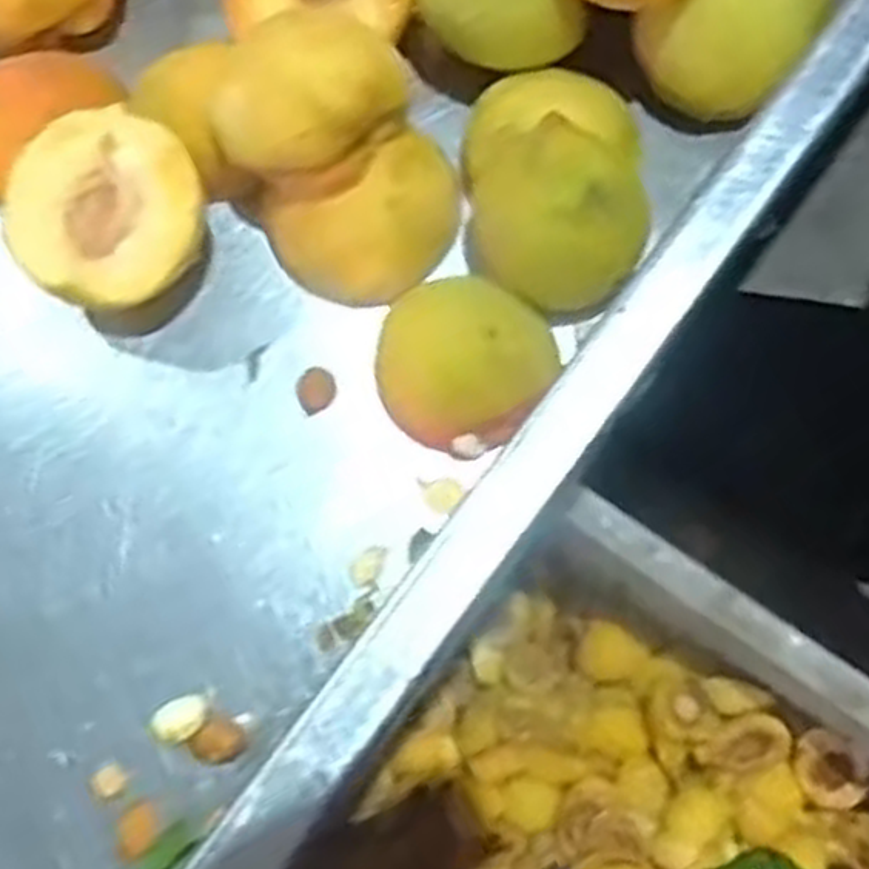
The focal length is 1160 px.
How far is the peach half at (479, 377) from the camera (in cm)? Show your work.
Opposite edges: (374, 366), (561, 366)
Real size ≈ 6.2 cm
Size in the image = 561 - 374 = 187 px
Distance from the camera = focal length × real size / size in the image = 1160 × 6.2 / 187 = 38.5 cm
